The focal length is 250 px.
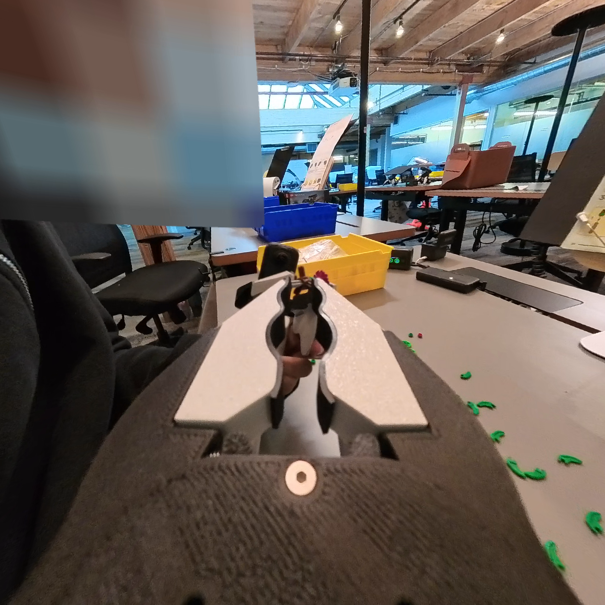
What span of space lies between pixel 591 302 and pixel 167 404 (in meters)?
0.738

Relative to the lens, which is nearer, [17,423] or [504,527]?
[504,527]

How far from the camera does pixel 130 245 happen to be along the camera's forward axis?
404.5 cm

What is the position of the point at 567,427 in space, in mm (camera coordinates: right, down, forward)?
(282, 133, 270)

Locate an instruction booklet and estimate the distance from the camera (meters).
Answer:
(589, 235), 0.347 meters

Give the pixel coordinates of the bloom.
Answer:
(323, 276)

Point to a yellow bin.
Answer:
(343, 262)

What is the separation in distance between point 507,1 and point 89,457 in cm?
761.2

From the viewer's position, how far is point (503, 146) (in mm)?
1993

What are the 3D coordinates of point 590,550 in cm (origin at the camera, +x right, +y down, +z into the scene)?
(20.9, 18.0, 18.4)

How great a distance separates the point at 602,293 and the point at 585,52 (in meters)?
5.847

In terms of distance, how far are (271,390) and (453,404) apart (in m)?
0.049

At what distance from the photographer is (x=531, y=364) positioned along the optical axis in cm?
35.7

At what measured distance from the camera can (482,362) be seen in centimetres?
36.8

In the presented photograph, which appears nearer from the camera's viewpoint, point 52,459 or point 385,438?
point 385,438

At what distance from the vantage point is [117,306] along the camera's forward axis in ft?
3.432

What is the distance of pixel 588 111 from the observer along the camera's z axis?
436.7 cm

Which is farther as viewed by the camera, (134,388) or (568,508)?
(134,388)

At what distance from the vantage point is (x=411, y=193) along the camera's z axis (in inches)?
98.13

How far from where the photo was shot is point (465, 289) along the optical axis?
0.564 meters
